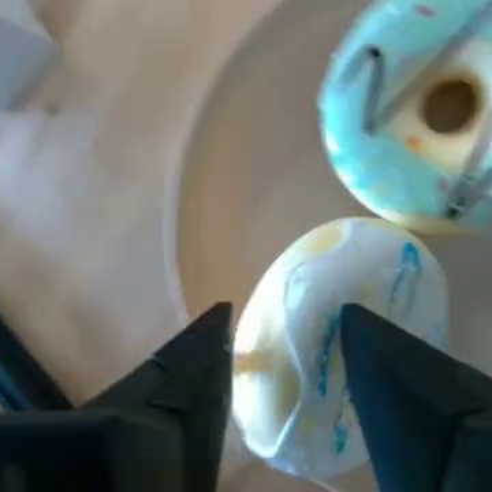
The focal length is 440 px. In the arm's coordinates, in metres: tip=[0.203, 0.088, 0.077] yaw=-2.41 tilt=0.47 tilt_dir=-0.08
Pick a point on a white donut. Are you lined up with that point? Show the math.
White donut: at (304, 335)
Spot straight below the gripper: (295, 326)
Gap right in the image ≈ 0.003 m
Gap up in the image ≈ -0.001 m
Image right, in the arm's axes = (cos(yaw), sin(yaw)) = (cos(-2.41), sin(-2.41)) = (-0.744, -0.668)
Image up, in the arm's axes = (-sin(yaw), cos(yaw)) = (0.668, -0.744)
Move = gap right × image right + gap up × image up = 0.003 × (-0.744, -0.668) + (-0.001) × (0.668, -0.744) = (-0.003, -0.001) m
New position = tip + move = (0.203, 0.088) + (-0.003, -0.001) = (0.200, 0.087) m
Length of the move = √((-0.003)² + (-0.001)²) = 0.003 m
Lined up (within 0.02 m)? 0.003 < 0.02, so yes
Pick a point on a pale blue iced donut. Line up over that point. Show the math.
Pale blue iced donut: at (463, 110)
Spot straight below the gripper: (295, 326)
Gap right in the image ≈ 0.043 m
Gap up in the image ≈ 0.063 m
Image right, in the arm's axes = (cos(yaw), sin(yaw)) = (cos(-2.41), sin(-2.41)) = (-0.744, -0.668)
Image up, in the arm's axes = (-sin(yaw), cos(yaw)) = (0.668, -0.744)
Move = gap right × image right + gap up × image up = 0.043 × (-0.744, -0.668) + 0.063 × (0.668, -0.744) = (0.010, -0.076) m
New position = tip + move = (0.203, 0.088) + (0.010, -0.076) = (0.213, 0.012) m
Length of the move = √(0.010² + (-0.076)²) = 0.077 m
Lined up already (within 0.02 m)? 0.077 ≥ 0.02, so no
